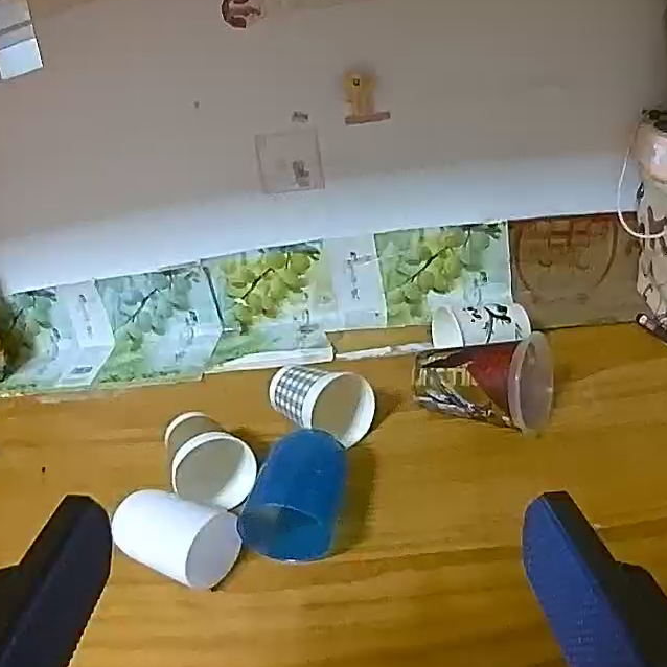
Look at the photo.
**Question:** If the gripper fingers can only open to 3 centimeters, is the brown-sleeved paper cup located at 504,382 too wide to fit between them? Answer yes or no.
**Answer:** Yes

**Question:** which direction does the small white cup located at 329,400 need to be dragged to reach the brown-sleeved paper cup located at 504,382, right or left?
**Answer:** Right

